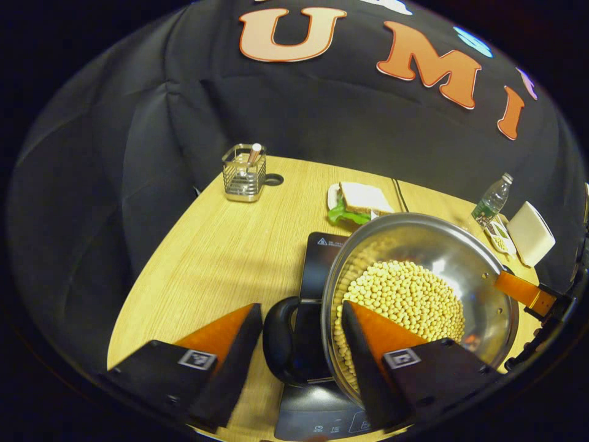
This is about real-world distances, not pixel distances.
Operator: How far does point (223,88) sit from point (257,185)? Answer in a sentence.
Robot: It's about 424 millimeters.
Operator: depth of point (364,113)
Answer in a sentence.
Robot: It's about 438 millimeters away.
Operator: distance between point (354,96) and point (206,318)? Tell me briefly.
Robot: Roughly 614 millimeters in a straight line.
